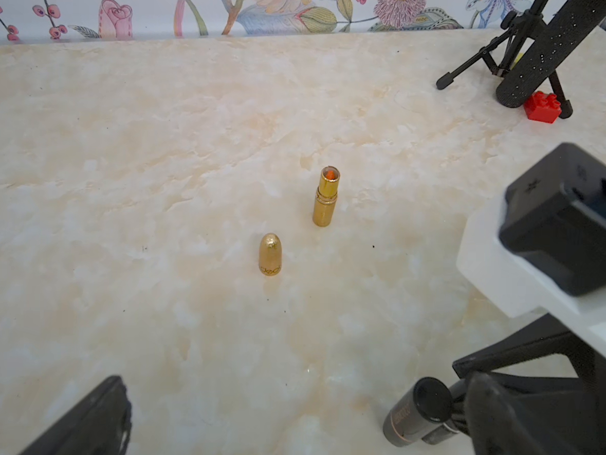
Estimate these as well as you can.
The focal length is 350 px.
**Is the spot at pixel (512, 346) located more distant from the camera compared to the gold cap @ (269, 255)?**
nope

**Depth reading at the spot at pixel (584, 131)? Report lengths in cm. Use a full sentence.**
Judging by eye, the spot at pixel (584, 131) is 44.8 cm from the camera.

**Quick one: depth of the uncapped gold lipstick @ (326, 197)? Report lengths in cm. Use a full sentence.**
Along the camera's viewing axis, the uncapped gold lipstick @ (326, 197) is 29.5 cm out.

